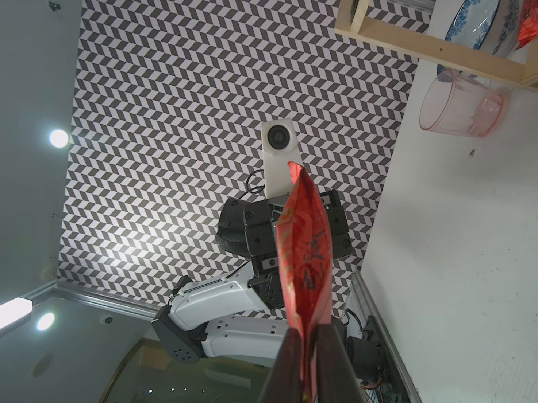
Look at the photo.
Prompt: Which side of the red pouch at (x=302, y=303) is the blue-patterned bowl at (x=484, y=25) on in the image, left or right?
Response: right

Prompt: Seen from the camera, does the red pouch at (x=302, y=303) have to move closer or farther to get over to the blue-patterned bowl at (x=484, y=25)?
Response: farther

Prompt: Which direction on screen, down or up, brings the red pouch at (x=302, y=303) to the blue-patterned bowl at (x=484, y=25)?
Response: up

